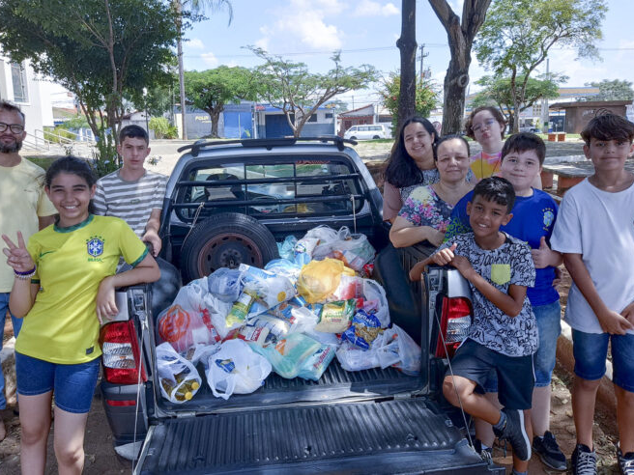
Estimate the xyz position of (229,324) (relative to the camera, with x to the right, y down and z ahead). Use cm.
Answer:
(-51, 51, 294)

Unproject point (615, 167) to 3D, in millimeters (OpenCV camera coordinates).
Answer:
(1489, -350, 2560)

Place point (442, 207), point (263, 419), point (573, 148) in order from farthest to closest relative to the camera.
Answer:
point (573, 148) → point (442, 207) → point (263, 419)

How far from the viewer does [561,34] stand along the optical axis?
29.6 metres

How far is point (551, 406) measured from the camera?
3.57m

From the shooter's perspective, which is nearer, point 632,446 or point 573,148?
point 632,446

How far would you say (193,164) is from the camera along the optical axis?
3920 mm

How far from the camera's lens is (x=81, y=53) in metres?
10.7

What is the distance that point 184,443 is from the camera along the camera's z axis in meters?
2.15

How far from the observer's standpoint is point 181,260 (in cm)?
350

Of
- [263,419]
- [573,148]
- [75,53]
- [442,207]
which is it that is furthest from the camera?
[573,148]

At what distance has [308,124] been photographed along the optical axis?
2243 inches

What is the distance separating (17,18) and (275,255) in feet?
33.3

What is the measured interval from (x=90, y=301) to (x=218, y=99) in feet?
140

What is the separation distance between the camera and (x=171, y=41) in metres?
11.7

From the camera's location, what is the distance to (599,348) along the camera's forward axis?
2.69m

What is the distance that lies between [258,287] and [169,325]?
0.57 metres

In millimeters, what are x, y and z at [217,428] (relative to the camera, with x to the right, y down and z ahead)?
(-449, 864, 2263)

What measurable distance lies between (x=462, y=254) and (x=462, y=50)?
638 centimetres

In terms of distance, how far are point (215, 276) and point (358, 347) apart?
1014 millimetres

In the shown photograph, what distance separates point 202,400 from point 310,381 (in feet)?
1.81

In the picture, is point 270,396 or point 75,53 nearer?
point 270,396

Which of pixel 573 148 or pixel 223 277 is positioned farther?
pixel 573 148
